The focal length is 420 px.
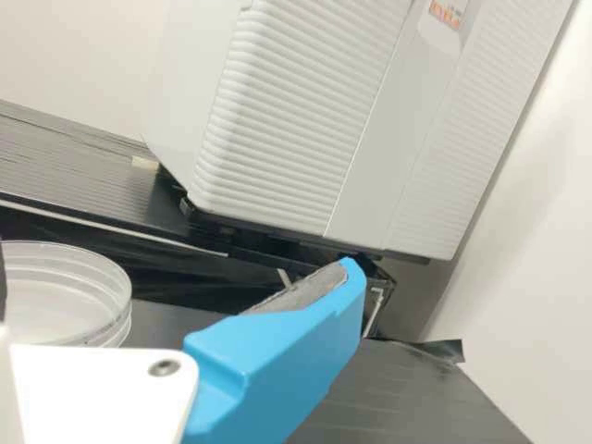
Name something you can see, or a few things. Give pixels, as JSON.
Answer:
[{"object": "dish", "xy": [69, 296]}]

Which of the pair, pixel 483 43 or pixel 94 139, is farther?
pixel 94 139

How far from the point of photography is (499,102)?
42.1 cm

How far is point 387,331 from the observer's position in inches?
23.32

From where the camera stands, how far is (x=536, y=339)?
398 millimetres

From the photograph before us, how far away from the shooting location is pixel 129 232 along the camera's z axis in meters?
0.395

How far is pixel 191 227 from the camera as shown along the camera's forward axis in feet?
1.423

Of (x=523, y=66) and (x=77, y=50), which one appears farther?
(x=77, y=50)

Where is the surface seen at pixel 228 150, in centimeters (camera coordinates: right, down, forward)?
(-5.4, -5.7, 33.3)

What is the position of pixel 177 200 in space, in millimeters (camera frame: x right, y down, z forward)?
(-146, -26, 515)

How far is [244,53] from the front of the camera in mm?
314

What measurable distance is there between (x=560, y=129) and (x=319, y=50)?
26.4 centimetres

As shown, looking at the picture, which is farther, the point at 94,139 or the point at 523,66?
the point at 94,139

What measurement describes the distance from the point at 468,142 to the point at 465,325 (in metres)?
0.204

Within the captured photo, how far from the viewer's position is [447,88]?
0.387 metres

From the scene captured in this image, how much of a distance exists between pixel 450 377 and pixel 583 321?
0.142m

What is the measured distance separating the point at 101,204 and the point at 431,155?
12.87 inches

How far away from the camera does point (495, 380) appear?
0.429 meters
